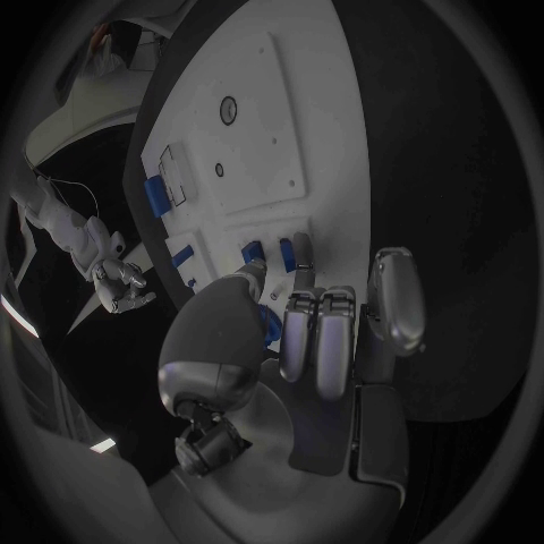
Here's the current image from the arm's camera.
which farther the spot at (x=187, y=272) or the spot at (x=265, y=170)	the spot at (x=187, y=272)
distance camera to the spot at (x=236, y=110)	0.102 metres
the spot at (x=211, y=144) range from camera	0.131 metres
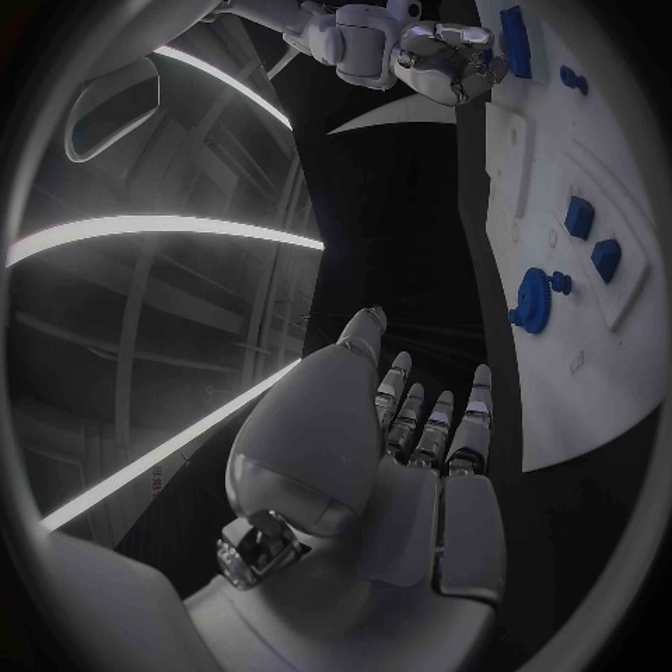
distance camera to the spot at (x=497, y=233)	0.219 metres
